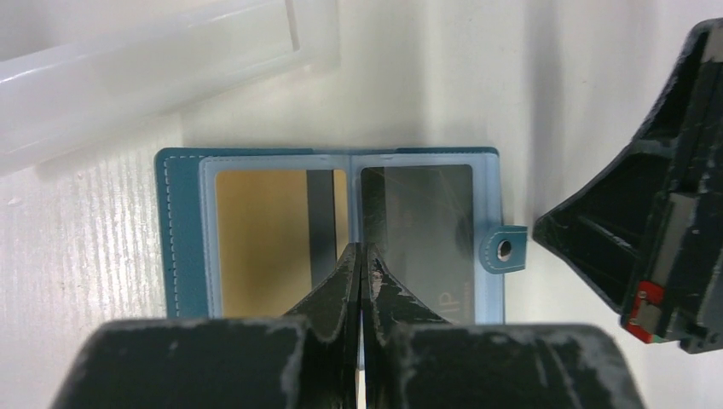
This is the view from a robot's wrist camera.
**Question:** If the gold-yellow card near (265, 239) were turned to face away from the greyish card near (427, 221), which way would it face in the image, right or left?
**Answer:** left

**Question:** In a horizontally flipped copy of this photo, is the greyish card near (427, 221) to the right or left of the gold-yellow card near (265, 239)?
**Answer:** left

